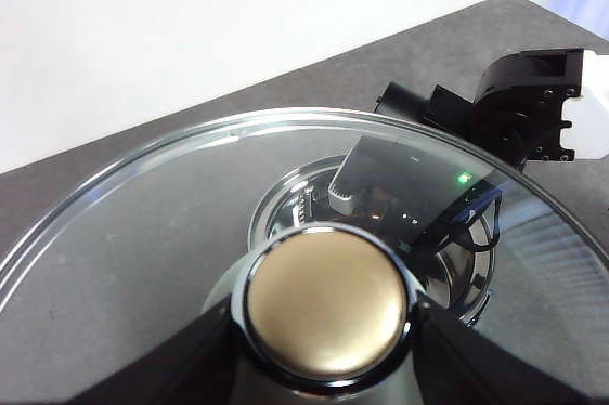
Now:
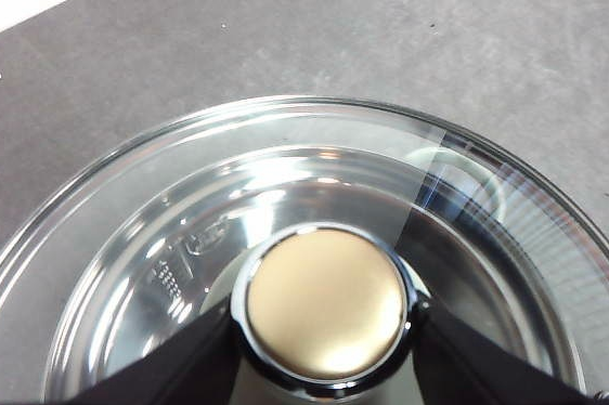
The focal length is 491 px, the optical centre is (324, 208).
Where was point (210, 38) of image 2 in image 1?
hidden
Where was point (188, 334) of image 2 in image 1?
on the gripper
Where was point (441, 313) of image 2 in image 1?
on the gripper
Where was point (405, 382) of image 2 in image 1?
moved
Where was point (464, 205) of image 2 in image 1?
[443, 166]
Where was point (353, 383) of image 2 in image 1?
moved
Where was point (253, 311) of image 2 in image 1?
moved
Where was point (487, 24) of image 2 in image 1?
hidden
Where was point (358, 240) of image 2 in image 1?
moved
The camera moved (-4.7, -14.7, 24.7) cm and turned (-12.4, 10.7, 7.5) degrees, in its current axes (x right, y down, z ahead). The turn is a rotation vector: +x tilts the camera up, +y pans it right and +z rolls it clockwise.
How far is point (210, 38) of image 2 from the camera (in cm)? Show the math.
Same point in image 1: hidden, so can't triangulate
Depth ≈ 51.8 cm
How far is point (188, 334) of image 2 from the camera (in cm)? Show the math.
Same point in image 1: it moves with the camera, so can't triangulate
Depth ≈ 10.5 cm
